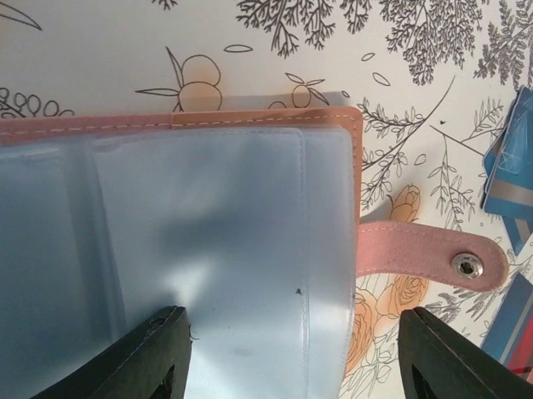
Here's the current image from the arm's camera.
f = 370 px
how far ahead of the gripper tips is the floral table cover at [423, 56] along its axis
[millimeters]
67 mm.
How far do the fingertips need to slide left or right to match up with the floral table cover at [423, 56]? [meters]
Right by 0.045 m.
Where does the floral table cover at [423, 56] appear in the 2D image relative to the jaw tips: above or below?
Above.
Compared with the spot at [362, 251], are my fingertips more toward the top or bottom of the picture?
Bottom.
